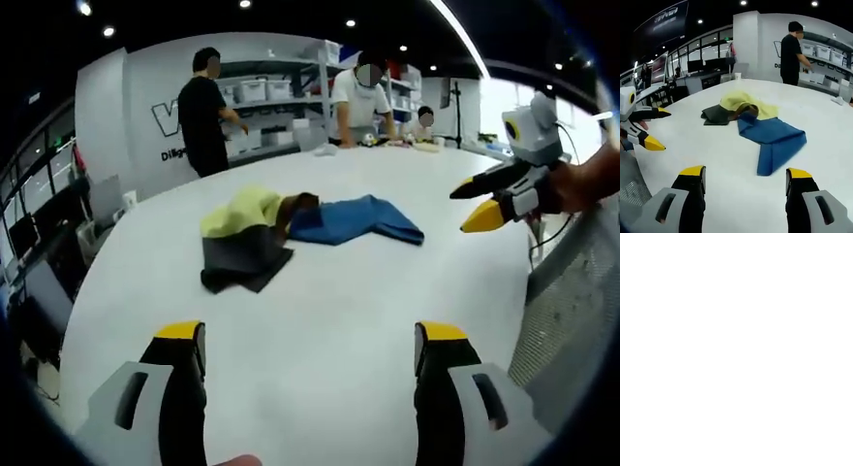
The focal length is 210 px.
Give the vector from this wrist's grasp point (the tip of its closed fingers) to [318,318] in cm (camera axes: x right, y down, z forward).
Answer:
(0.7, 3.4, 6.7)

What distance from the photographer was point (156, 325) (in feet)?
0.574

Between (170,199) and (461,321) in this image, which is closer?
(461,321)

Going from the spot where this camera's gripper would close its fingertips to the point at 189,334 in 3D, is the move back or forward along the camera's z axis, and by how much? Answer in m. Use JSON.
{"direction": "back", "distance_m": 0.047}

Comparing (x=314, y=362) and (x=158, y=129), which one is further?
(x=158, y=129)

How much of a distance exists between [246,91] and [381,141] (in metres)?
1.509

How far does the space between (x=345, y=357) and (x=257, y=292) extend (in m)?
0.127

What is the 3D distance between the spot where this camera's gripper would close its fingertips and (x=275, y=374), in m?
0.075

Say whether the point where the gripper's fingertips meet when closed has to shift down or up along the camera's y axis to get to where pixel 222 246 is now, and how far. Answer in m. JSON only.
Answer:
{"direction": "up", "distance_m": 0.030}

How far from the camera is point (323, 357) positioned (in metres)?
0.152

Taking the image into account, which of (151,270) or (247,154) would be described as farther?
(247,154)

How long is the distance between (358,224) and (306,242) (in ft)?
0.309

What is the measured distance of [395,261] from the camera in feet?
0.824

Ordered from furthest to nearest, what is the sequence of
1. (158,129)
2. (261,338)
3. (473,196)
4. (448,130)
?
(448,130)
(158,129)
(473,196)
(261,338)

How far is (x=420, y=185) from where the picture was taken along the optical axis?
20.22 inches

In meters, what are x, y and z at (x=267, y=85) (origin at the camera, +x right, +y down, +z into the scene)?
(-0.512, -1.635, 1.816)

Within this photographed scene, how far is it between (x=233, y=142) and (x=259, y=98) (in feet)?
1.934

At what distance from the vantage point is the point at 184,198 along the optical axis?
622mm

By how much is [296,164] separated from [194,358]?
879 millimetres

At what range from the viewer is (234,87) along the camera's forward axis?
1.685 meters

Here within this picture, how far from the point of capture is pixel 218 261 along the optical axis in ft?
0.854

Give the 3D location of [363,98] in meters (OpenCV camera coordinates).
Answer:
(0.385, -1.034, 1.315)

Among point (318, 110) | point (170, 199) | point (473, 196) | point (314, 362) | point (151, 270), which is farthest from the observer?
point (318, 110)

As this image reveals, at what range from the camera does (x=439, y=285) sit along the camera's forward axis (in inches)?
8.01

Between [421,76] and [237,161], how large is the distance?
5.077 m

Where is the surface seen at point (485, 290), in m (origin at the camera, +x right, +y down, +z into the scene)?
(0.207, 0.070, 0.178)

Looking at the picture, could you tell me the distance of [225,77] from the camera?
1.896m
